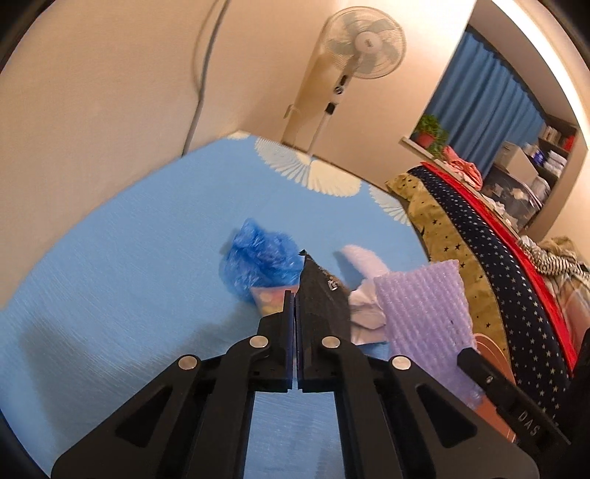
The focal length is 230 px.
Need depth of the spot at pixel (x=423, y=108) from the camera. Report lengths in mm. About 1164 mm.
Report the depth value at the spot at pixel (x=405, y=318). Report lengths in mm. About 167 mm.
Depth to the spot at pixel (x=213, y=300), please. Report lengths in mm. About 176 mm.
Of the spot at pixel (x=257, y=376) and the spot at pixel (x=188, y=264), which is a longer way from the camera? The spot at pixel (x=188, y=264).
